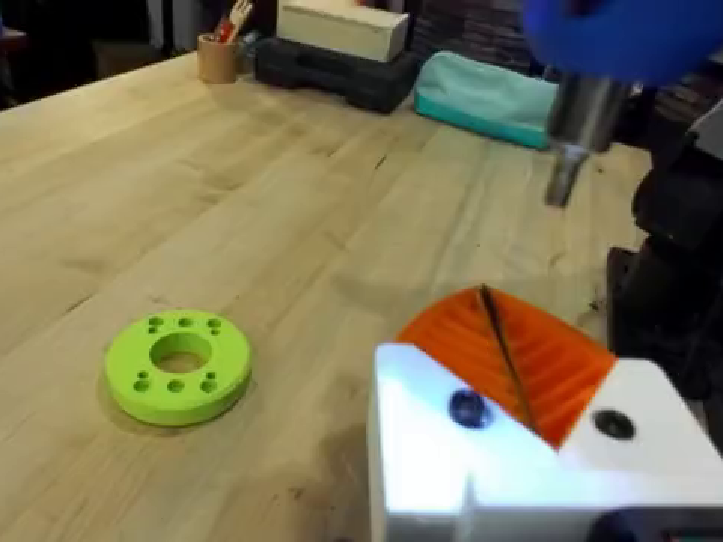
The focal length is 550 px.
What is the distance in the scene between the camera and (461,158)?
0.741 m

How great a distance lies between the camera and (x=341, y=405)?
0.360 meters

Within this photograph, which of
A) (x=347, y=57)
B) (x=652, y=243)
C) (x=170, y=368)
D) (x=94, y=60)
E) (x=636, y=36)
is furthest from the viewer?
(x=94, y=60)

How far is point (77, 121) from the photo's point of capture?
65.2 centimetres

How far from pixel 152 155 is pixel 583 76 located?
591 millimetres

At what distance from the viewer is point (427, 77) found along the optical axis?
85.6cm

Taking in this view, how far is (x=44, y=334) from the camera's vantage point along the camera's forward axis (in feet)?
1.209

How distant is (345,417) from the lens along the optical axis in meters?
0.352

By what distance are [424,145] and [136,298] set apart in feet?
1.555

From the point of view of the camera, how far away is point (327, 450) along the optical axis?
0.330 meters

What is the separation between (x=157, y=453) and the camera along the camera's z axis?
0.309 m

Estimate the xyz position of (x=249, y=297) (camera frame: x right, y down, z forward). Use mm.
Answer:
(-90, 21, 436)

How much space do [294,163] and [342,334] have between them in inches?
11.84

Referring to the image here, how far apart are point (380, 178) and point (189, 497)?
0.445 metres

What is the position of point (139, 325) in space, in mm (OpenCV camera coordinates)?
(-148, 37, 361)

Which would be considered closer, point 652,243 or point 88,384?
point 88,384

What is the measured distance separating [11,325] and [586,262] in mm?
513

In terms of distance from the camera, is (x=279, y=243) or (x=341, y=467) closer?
(x=341, y=467)

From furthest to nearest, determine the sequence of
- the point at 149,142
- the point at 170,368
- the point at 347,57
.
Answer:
the point at 347,57 → the point at 149,142 → the point at 170,368

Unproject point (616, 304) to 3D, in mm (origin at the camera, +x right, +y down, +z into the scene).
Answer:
(223, 30, 485)

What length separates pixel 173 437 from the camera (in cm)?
32.0

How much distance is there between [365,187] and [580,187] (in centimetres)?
29.9

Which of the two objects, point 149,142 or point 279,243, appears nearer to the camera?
point 279,243
